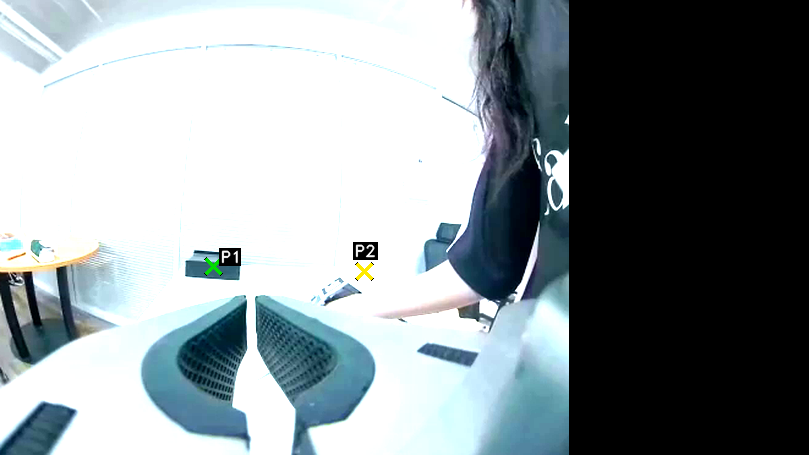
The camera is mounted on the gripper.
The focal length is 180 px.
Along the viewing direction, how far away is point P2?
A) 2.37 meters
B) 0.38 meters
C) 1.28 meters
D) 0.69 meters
C

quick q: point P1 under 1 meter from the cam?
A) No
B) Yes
B

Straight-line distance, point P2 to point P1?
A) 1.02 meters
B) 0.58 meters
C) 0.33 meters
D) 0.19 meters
A

